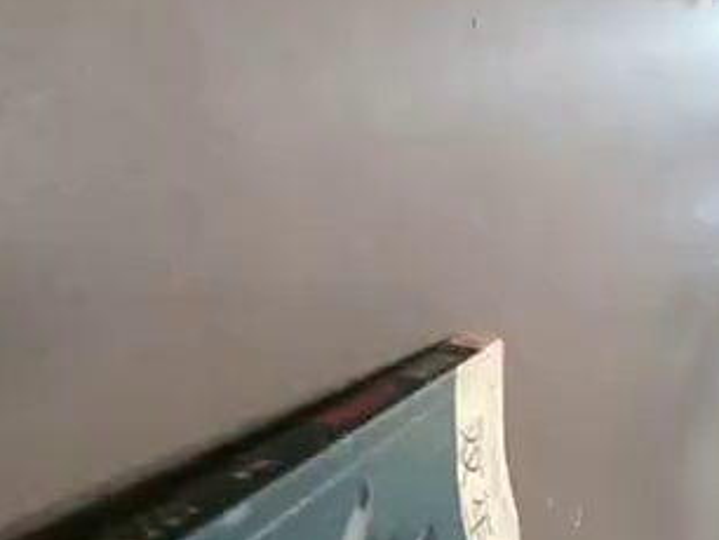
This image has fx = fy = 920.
How far is the point at [280, 395] from where the picture was taken? -> 21.2 centimetres.
Looking at this photo, what's the depth of the point at [55, 466]? -> 15.1 centimetres.
Please compute the straight-line distance between the point at [55, 466] and the point at [17, 280]. -> 3.2 centimetres.
Please tell me the depth of the point at [447, 447] as seen from the camera. -> 24.4 centimetres.
Depth order question: does the point at [205, 69] come after the point at [682, 386] going away from the camera? Yes or no? -> No.
How far does the camera sit from the point at [17, 280]? -> 14.8 centimetres.
Say the depth of the point at [616, 252]. -> 49.5 centimetres.
I need the actual distance from the point at [682, 386] to the point at [616, 252], not the on-screen one. -> 20.1 centimetres.
